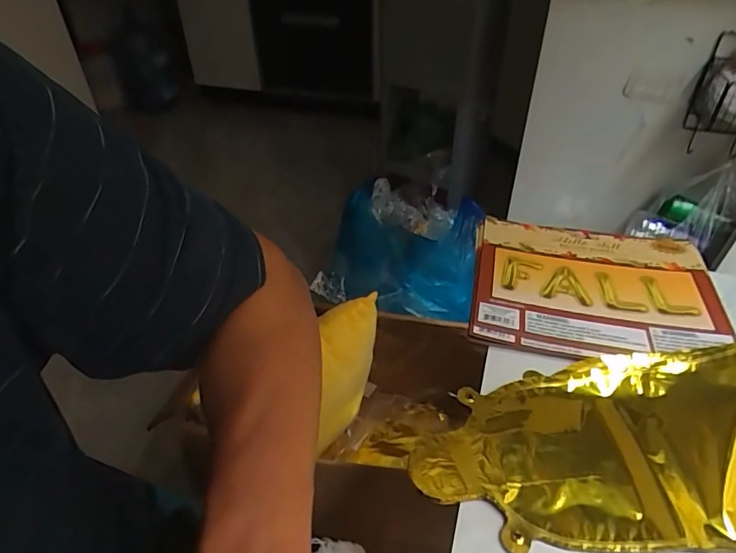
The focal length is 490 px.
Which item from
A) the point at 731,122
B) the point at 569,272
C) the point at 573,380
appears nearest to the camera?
the point at 573,380

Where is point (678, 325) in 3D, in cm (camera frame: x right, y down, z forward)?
(24.3, 3.8, 37.7)

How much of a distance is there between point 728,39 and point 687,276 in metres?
0.514

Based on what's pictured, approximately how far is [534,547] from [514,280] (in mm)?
213

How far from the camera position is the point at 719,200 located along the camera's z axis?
0.817 m

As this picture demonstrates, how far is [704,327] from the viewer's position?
37.4cm

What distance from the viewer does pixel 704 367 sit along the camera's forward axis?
1.121 ft

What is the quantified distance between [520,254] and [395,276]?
1.915 feet

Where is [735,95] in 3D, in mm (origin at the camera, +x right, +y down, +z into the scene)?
(506, -248, 659)

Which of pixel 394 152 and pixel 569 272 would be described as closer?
pixel 569 272

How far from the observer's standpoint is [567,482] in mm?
286

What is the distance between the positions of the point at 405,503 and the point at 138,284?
0.468 meters

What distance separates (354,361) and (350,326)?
0.060 metres

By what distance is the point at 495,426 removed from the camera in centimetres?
31.5

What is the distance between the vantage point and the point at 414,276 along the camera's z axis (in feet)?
3.383

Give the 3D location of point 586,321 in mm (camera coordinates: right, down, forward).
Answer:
(174, 36, 384)

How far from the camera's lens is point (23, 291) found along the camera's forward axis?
0.703 feet

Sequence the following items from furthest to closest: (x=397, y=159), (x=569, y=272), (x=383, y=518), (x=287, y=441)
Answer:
(x=397, y=159) → (x=383, y=518) → (x=569, y=272) → (x=287, y=441)

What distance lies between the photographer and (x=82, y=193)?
228 millimetres

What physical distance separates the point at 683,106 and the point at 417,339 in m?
0.593

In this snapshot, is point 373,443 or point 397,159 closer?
point 373,443

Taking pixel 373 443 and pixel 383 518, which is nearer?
pixel 383 518

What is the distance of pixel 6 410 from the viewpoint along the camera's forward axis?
22.8cm
